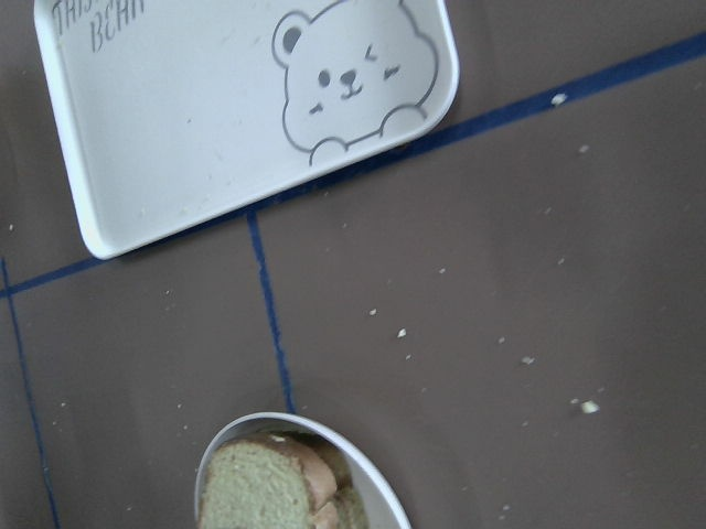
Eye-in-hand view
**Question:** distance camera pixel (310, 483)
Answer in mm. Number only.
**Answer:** 336

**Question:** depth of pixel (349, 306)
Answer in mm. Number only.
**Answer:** 342

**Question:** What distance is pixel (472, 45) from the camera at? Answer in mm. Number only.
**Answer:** 279

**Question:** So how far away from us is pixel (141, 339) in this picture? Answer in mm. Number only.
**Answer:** 468

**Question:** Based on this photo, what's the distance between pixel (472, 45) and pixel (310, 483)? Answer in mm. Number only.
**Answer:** 286

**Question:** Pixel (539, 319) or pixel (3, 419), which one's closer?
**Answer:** pixel (539, 319)

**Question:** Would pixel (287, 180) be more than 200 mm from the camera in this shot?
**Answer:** yep

